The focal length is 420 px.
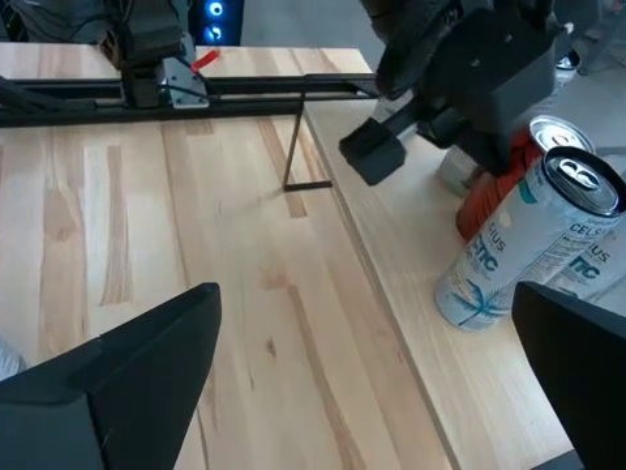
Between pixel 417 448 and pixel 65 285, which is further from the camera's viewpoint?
pixel 65 285

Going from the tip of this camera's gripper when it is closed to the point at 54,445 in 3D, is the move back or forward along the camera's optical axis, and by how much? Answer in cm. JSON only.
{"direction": "back", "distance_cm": 5.5}

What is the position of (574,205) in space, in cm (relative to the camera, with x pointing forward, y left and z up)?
(21.8, -14.0, 1.6)

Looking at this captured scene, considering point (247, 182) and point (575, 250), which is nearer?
point (575, 250)

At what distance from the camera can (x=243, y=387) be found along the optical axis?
42.8cm

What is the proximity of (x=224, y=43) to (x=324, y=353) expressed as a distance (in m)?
1.97

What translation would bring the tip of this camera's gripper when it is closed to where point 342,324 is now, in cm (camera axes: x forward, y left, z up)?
(37.8, -1.7, -8.4)

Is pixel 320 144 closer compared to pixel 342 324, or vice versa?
pixel 320 144

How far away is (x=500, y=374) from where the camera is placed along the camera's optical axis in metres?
0.32

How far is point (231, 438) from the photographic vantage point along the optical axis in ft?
1.31

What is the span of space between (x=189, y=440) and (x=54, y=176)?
359 millimetres

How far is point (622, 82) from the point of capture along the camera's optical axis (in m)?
2.80

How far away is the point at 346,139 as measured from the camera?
0.985 ft

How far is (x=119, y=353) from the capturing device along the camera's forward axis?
0.07 meters

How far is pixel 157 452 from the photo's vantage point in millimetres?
78

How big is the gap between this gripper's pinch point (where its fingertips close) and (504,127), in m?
0.17

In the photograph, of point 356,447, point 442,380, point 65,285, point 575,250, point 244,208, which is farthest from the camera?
point 244,208

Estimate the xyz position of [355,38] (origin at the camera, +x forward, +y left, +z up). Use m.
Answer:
(2.525, -0.257, 1.179)

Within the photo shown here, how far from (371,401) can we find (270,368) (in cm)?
11.0

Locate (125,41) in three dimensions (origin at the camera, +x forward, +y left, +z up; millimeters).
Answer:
(510, 220, 229)

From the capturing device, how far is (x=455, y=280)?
31.9cm

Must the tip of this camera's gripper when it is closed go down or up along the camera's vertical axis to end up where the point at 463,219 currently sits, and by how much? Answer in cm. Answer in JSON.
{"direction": "up", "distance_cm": 3.2}

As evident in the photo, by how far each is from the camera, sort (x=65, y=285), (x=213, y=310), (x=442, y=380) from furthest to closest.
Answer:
(x=65, y=285) > (x=442, y=380) > (x=213, y=310)

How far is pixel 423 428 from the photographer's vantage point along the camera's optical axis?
1.420 feet

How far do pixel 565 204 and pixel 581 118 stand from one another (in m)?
2.74

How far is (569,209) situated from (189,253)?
403 millimetres

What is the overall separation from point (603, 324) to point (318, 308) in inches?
16.71
